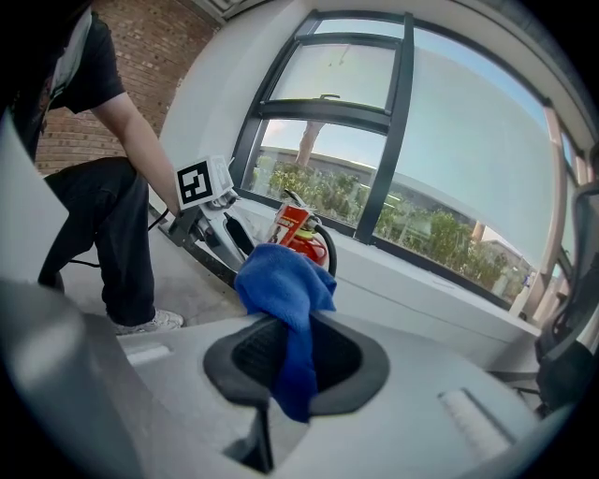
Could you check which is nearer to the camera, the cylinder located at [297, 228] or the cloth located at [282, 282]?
The cloth
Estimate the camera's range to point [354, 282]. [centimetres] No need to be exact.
43 cm
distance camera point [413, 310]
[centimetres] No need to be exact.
36 cm
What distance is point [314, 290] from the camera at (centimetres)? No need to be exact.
10 cm
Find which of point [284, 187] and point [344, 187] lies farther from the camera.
Point [284, 187]
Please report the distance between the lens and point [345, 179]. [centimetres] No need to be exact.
72 cm
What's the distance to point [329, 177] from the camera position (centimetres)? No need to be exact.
76 cm
